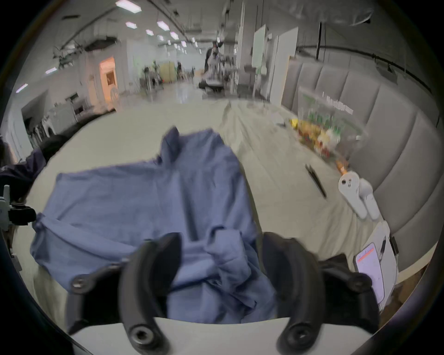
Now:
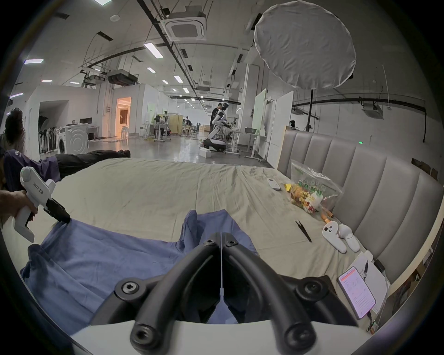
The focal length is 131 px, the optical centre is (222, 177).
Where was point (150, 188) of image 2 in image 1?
[123, 138]
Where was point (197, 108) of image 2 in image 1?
[189, 53]
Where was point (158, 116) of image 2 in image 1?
[147, 68]
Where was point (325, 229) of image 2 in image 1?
[343, 182]
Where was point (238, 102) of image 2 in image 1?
[236, 42]
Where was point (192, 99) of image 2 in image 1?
[183, 44]
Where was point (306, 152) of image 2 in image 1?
[316, 85]
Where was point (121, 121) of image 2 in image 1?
[109, 83]
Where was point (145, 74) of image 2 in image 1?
[124, 30]
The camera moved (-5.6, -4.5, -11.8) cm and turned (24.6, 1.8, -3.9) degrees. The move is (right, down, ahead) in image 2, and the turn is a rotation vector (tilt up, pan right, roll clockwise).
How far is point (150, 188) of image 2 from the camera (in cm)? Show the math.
In image 1: (123, 138)
Lens distortion: too large to triangulate
Depth ≈ 51.9 cm
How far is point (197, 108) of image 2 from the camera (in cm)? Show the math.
In image 1: (189, 53)
Lens distortion: too large to triangulate
Depth ≈ 658.5 cm
